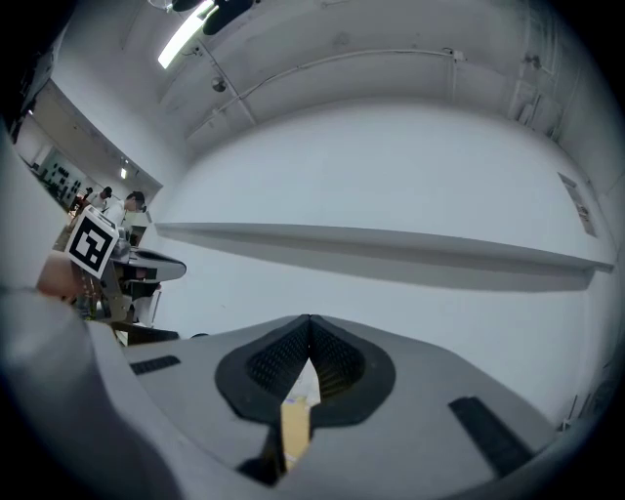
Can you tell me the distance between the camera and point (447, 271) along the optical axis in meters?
0.52

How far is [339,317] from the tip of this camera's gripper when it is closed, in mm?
567

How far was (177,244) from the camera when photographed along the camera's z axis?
4.477ft

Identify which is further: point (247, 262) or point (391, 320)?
point (247, 262)

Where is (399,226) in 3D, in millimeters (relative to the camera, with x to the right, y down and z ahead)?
(328, -71, 508)

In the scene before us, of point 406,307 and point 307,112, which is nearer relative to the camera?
point 406,307

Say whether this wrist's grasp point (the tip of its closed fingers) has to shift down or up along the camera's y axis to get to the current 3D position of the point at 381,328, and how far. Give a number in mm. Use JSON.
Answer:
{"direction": "down", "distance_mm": 289}

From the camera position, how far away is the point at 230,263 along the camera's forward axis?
932 mm

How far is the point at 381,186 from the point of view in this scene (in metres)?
0.61

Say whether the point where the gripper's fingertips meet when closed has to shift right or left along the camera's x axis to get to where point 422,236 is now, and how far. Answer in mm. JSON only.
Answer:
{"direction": "right", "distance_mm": 428}

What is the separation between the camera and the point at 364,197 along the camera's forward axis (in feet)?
2.00

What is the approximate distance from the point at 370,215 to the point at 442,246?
34.6 cm

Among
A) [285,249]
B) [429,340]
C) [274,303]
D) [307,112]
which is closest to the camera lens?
[429,340]

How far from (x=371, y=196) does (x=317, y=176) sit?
1.068 feet

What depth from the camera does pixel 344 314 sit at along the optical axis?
0.59 metres

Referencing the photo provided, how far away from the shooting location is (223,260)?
970 mm

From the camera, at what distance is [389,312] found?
1.771 ft

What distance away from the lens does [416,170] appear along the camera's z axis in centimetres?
58.4

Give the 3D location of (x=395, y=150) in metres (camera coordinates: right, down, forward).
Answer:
(0.463, -0.525, 0.677)

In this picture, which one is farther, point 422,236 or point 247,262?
point 247,262

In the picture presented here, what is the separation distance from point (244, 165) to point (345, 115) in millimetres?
992

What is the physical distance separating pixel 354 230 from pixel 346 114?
1.19 meters

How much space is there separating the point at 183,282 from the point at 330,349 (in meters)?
1.54

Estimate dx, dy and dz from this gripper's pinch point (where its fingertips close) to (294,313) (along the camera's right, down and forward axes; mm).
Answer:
(-81, 277, 553)

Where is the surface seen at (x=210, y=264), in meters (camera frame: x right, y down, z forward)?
(-0.795, 0.150, 1.003)

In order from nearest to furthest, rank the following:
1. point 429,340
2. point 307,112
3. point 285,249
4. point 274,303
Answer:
point 429,340 < point 274,303 < point 285,249 < point 307,112

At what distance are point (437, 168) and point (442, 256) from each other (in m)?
0.43
